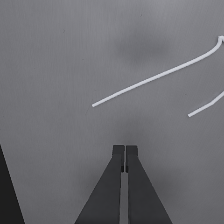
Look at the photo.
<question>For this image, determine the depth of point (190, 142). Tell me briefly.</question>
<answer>Point (190, 142) sits 26 cm from the camera.</answer>
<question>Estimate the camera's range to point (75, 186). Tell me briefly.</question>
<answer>The depth of point (75, 186) is 36 cm.</answer>
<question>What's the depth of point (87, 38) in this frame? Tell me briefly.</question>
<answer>Point (87, 38) has a depth from the camera of 21 cm.</answer>
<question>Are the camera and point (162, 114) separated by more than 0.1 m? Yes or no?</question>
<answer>yes</answer>
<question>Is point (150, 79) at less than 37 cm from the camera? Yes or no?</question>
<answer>yes</answer>
